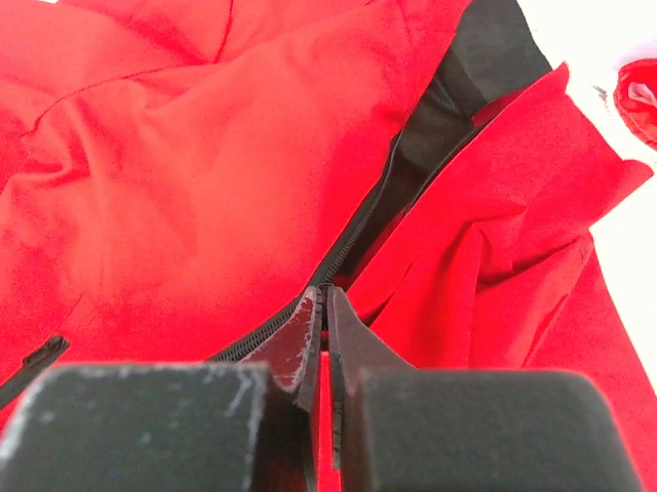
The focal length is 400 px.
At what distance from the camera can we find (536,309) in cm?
26.2

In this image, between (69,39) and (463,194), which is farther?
(69,39)

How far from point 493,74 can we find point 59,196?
35.8 centimetres

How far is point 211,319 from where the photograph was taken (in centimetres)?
28.4

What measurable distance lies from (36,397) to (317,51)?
11.98 inches

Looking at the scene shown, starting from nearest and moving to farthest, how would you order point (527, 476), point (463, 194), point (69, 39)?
point (527, 476) → point (463, 194) → point (69, 39)

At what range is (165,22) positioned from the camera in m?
0.332

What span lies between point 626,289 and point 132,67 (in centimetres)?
42.7

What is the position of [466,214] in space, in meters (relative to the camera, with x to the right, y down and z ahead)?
(0.090, -0.023, 0.263)

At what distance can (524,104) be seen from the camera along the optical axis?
0.902 ft

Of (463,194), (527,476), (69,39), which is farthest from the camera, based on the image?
(69,39)

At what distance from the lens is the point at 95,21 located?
0.335 metres

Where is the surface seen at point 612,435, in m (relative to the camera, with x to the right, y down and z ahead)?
(0.022, 0.015, 0.031)

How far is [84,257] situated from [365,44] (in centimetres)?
26.8

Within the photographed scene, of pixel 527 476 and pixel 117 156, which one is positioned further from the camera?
pixel 117 156

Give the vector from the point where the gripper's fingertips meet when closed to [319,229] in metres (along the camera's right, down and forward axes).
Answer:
(-0.006, -0.031, 0.126)

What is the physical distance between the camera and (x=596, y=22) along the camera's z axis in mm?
297

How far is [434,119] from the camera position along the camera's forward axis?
0.305m

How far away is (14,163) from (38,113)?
1.78 inches

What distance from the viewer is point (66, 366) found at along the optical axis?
0.035 m

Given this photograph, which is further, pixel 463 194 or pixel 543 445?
pixel 463 194

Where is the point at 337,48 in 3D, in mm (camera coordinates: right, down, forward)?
(5, -149, 295)

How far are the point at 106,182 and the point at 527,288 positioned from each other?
0.317m

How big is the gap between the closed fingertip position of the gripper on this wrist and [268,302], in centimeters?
13.4

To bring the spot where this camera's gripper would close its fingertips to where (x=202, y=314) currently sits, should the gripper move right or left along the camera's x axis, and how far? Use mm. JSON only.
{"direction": "left", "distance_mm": 90}

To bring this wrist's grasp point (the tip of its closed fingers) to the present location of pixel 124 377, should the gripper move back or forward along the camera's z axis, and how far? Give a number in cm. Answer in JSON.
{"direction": "back", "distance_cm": 11.6}

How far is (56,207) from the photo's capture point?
1.027 ft
